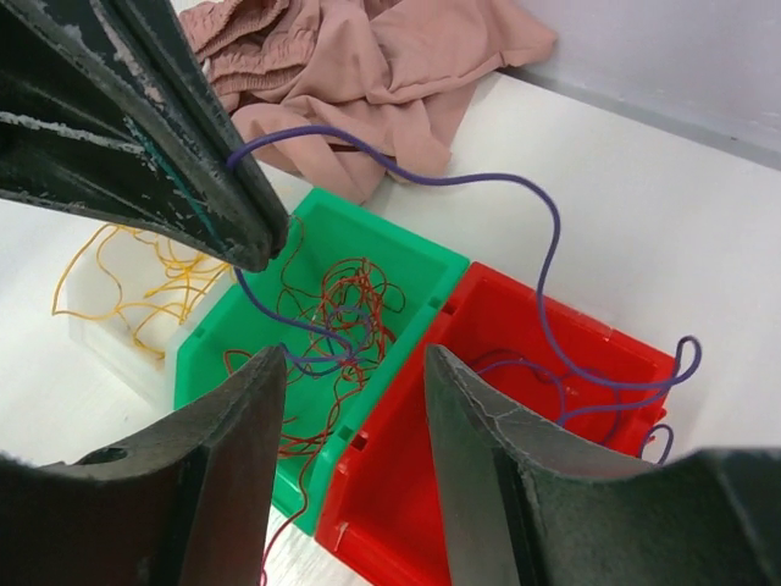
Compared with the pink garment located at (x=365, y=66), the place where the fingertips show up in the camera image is lower.
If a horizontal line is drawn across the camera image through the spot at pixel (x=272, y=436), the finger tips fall above it.
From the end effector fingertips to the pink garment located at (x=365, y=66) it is 33.9 centimetres.
